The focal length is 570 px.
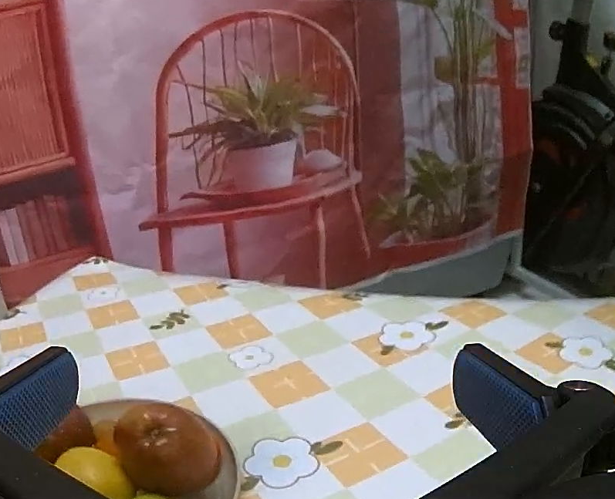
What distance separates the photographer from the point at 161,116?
3.131 feet

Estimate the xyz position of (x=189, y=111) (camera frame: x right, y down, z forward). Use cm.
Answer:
(-20.6, -24.1, 97.6)

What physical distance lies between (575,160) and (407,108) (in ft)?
1.611

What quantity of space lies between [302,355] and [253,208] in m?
0.585

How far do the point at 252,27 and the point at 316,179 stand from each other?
1.070 feet

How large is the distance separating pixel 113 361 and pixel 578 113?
1.219m

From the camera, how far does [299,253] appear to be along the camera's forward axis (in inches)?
46.30

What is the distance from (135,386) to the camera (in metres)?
0.513

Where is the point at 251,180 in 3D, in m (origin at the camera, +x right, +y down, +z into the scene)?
(-0.104, -0.130, 1.076)

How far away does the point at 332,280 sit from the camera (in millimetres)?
1237

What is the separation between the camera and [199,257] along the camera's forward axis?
1.082 m

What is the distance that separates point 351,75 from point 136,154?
0.444 metres

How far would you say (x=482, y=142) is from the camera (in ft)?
4.257

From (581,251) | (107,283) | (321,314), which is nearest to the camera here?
(321,314)

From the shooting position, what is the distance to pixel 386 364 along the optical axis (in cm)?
52.5

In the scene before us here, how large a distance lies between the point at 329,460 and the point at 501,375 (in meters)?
0.335

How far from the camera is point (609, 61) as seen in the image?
1.199 meters

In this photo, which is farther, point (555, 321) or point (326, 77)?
point (326, 77)

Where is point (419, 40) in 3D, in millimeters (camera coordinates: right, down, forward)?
(239, -434, 1137)

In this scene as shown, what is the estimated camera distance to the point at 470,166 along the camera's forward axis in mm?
1306

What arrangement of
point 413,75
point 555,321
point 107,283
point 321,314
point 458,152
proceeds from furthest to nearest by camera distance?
point 458,152, point 413,75, point 107,283, point 321,314, point 555,321

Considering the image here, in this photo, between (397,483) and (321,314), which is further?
(321,314)

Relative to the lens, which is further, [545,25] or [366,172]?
[545,25]
